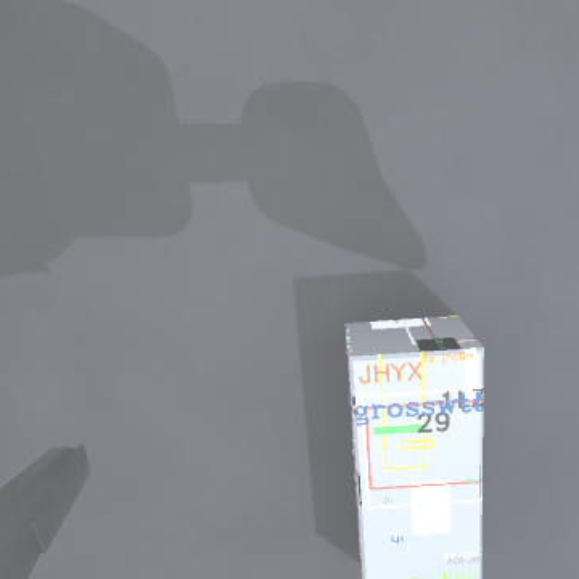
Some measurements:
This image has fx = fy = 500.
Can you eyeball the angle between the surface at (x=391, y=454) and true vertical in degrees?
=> 90
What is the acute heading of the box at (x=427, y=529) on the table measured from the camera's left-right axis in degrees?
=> 85
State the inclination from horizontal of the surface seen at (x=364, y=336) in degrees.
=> 90
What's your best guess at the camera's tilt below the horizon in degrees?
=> 75
